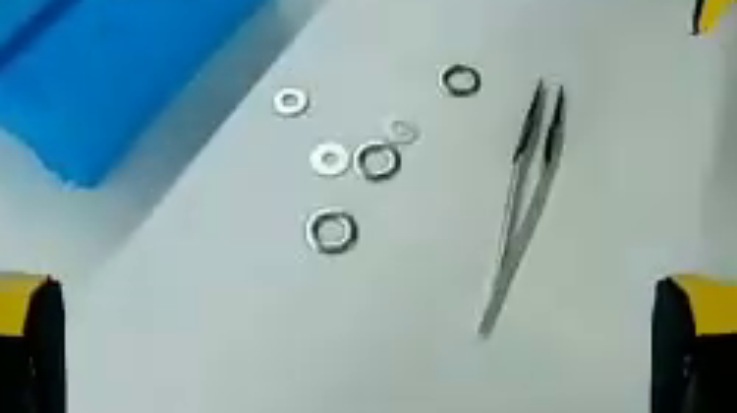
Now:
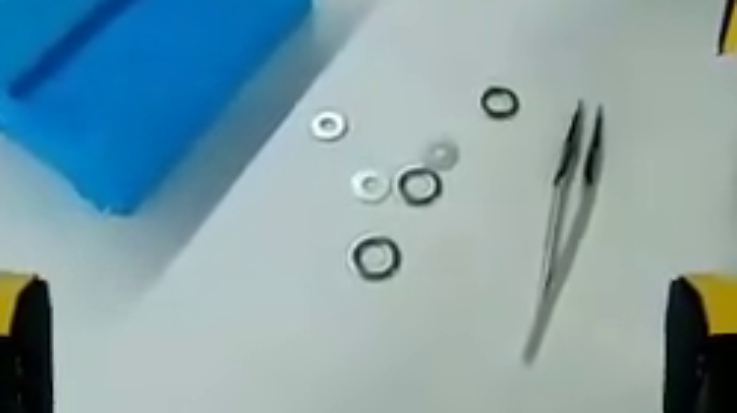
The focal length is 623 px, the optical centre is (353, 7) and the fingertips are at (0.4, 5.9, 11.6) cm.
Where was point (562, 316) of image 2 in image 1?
[519, 291]
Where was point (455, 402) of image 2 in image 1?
[414, 380]
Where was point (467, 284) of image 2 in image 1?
[424, 260]
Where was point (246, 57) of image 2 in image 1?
[210, 33]
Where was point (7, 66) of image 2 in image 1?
out of view
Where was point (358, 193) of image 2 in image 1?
[317, 167]
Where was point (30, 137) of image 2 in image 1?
[0, 111]
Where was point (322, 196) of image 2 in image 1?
[283, 170]
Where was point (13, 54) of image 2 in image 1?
out of view
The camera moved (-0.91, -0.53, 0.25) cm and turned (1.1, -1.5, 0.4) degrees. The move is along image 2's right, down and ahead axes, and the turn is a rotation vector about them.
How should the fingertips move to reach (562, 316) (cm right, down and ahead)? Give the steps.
Match in image 1: (519, 291)
Lens distortion: too large to triangulate
Estimated depth ≈ 19.6 cm
Right of the camera ≈ 7.5 cm
Down from the camera ≈ 11.1 cm
Offset = (right, down, depth) - fingertips = (7.5, 11.1, 19.6) - (0.4, 5.9, 11.6) = (7.1, 5.2, 8.0) cm
Between the fingers? no
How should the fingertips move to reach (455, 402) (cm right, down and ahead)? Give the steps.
Match in image 1: (414, 380)
Lens distortion: too large to triangulate
Estimated depth ≈ 17.5 cm
Right of the camera ≈ 3.4 cm
Down from the camera ≈ 13.1 cm
Offset = (right, down, depth) - fingertips = (3.4, 13.1, 17.5) - (0.4, 5.9, 11.6) = (3.0, 7.2, 5.9) cm
Between the fingers? no
